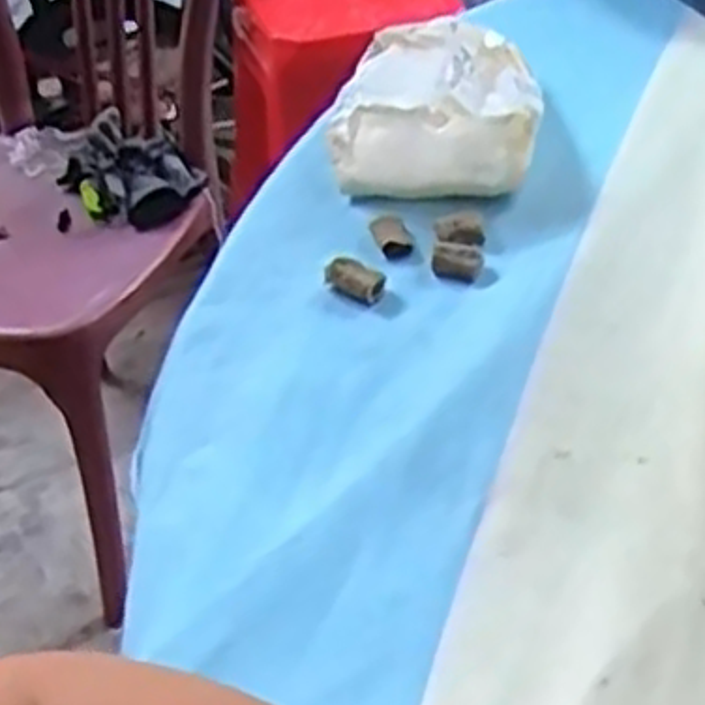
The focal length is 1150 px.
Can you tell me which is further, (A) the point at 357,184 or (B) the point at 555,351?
(A) the point at 357,184

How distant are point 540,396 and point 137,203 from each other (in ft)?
3.263

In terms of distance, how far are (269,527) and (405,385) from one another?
96 millimetres

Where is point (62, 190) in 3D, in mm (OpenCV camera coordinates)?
(-357, -200, 1479)

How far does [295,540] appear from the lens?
0.428 meters

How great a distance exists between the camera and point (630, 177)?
1.990 ft

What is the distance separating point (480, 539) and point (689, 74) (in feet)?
1.301

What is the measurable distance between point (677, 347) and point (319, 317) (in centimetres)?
16.3

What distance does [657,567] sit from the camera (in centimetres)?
40.2

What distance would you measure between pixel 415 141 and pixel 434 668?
29.9cm

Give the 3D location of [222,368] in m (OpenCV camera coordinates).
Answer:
(-0.057, 0.007, 0.513)

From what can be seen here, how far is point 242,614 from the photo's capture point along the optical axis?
0.406 metres

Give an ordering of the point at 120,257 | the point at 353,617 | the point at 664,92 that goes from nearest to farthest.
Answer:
1. the point at 353,617
2. the point at 664,92
3. the point at 120,257

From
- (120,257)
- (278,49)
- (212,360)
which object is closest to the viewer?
(212,360)

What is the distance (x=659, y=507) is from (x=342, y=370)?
152 mm

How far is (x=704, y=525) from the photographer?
41.6cm

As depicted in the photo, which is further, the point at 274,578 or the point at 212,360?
the point at 212,360

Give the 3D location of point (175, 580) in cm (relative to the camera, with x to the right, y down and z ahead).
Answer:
(-6.4, 8.2, 41.8)

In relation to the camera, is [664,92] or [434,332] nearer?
[434,332]

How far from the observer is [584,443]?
455mm

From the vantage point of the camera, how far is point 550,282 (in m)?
0.541

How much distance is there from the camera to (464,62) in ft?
2.101

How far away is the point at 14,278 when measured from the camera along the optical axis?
1.371 metres
